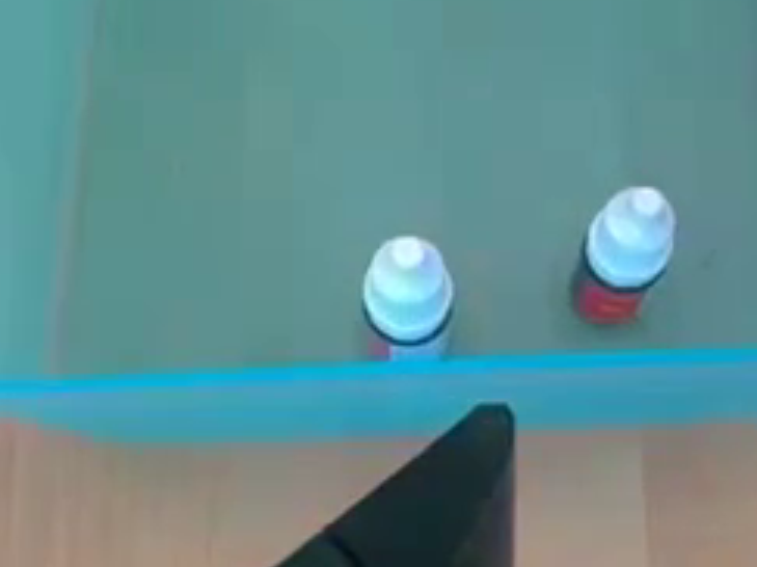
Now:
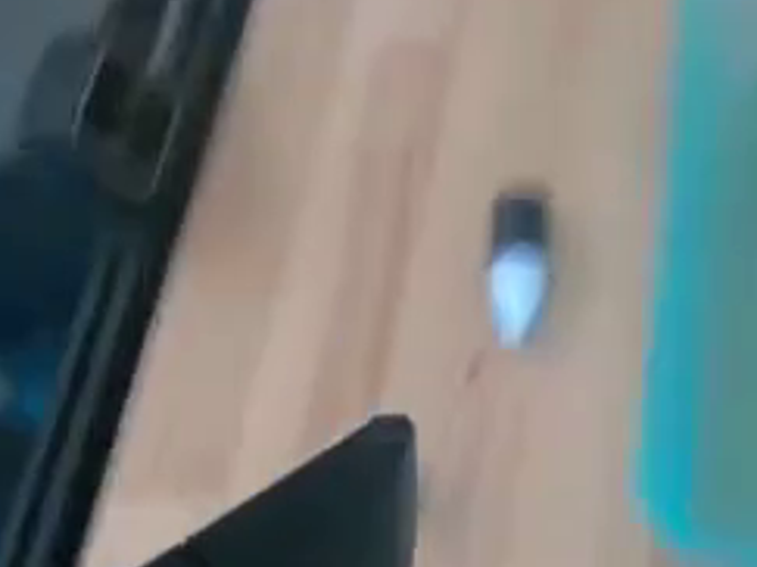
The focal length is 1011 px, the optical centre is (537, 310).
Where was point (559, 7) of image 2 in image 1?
out of view
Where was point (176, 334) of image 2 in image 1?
out of view
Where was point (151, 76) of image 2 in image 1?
out of view
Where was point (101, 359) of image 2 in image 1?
out of view
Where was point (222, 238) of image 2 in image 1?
out of view
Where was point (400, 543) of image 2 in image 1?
on the gripper
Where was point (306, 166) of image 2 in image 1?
out of view
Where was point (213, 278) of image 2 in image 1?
out of view
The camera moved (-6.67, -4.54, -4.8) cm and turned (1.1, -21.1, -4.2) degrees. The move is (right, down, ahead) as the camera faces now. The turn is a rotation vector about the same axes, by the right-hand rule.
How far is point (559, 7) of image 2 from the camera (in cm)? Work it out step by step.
Same point in image 1: out of view, so can't triangulate
Depth by eye ≈ 37.4 cm
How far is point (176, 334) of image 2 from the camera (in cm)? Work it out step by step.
Same point in image 1: out of view, so can't triangulate
Depth by eye ≈ 35.4 cm
